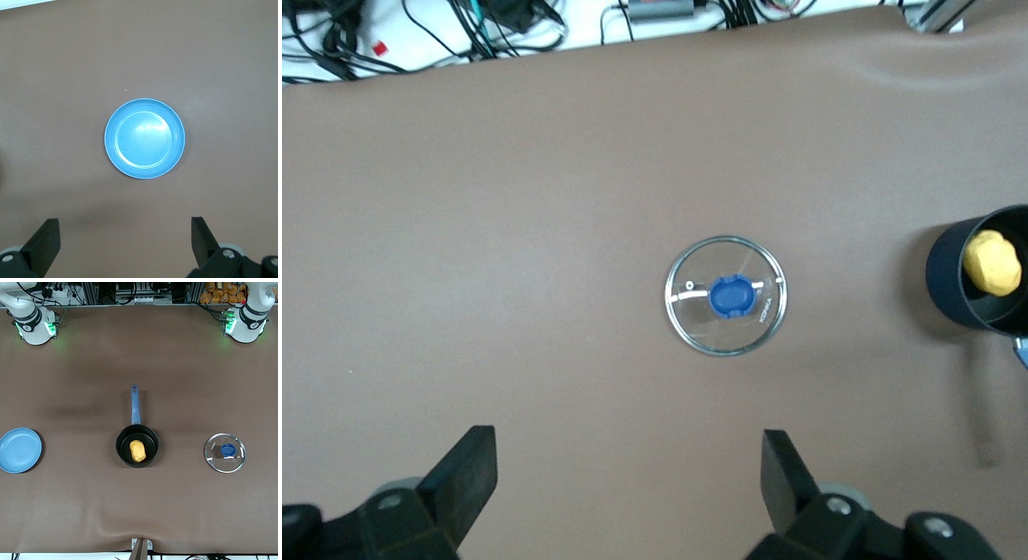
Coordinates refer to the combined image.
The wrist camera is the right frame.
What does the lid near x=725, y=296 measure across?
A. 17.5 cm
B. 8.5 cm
A.

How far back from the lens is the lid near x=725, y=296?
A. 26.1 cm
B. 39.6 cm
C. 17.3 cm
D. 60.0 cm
D.

